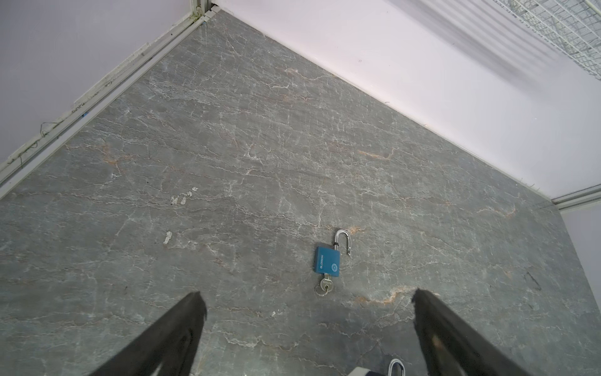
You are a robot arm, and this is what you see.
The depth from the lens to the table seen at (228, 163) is 33.7 centimeters.
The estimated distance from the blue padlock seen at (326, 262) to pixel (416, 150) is 37.5 centimeters.
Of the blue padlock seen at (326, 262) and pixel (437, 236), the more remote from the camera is pixel (437, 236).
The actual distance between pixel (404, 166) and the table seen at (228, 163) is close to 38.0 centimeters.
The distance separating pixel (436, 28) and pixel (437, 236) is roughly 41.0 centimeters.
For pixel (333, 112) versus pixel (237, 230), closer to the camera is pixel (237, 230).
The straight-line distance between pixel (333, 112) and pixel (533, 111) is 50.1 centimeters.
